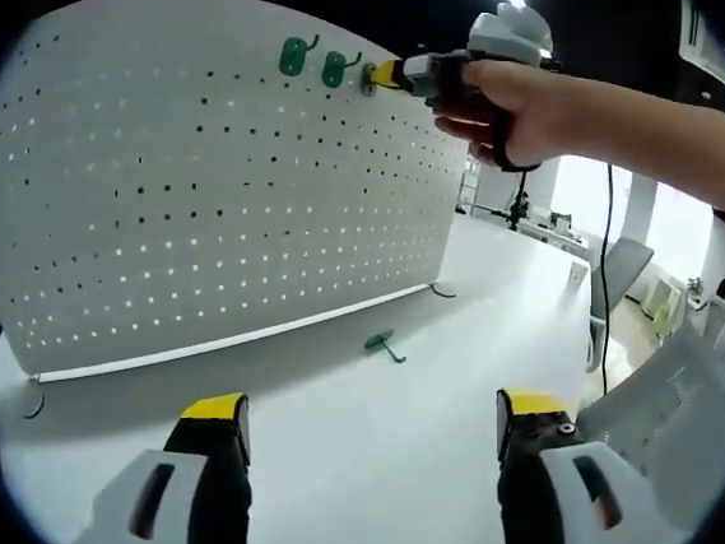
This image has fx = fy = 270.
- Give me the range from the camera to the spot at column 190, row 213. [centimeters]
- 20.3 cm
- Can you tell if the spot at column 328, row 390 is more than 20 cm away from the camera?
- yes
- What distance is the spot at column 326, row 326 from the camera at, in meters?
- 0.358 m
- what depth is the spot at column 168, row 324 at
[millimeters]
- 221 mm
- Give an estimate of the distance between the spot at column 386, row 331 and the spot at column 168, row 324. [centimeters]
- 25.8 cm
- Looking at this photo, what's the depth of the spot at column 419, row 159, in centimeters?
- 37.6 cm
